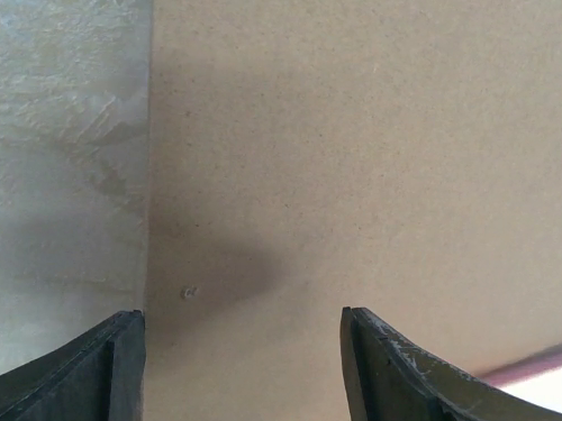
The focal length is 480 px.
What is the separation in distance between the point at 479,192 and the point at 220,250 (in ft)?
0.417

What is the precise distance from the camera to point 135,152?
0.696 ft

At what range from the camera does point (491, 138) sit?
205 millimetres

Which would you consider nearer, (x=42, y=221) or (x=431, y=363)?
(x=431, y=363)

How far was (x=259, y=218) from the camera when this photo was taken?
15.3 cm

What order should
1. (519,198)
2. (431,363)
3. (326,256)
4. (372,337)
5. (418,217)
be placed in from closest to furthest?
1. (431,363)
2. (372,337)
3. (326,256)
4. (418,217)
5. (519,198)

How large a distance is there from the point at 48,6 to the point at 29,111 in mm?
45

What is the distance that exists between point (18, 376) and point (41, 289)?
0.348ft

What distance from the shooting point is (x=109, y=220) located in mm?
203

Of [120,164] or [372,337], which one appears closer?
[372,337]

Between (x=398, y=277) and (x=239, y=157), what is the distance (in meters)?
0.103

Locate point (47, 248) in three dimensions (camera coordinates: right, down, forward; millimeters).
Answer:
(-92, 15, 187)

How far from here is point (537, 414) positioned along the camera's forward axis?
7.0cm

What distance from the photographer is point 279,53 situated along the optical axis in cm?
13.4

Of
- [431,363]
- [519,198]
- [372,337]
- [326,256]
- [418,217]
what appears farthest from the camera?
[519,198]

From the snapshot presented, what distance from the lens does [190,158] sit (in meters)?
0.133

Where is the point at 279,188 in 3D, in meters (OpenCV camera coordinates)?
(-0.001, -0.007, 0.152)

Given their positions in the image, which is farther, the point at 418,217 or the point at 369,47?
the point at 418,217

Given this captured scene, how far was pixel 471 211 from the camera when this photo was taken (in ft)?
0.721

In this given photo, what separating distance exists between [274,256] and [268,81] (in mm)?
58

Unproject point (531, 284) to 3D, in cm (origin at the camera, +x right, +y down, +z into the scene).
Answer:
(15.2, 4.5, 29.3)

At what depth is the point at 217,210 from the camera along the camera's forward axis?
0.473 feet

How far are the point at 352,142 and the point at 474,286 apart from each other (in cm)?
13.6
